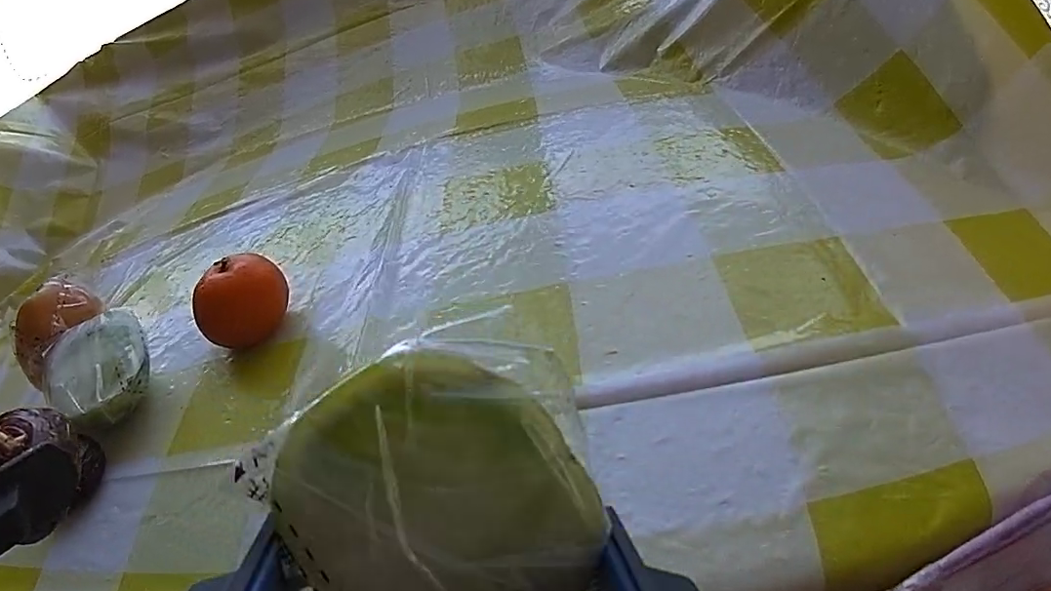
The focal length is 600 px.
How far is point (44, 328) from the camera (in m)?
0.257
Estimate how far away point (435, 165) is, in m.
0.342
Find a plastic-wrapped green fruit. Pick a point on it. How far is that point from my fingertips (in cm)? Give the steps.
Where the fingertips would meet: pixel (448, 541), depth ≈ 12.9 cm
Plastic-wrapped green fruit: pixel (437, 510), depth ≈ 10.1 cm
Ahead = object depth - fingertip depth = 10.1 - 12.9 = -2.8 cm
Right of the fingertips ≈ -0.2 cm
Down from the fingertips ≈ -1.4 cm
Distance = sqrt(ahead^2 + right^2 + down^2) = sqrt((-2.8)^2 + (-0.2)^2 + (-1.4)^2) = 3.1 cm
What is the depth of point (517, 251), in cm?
25.2
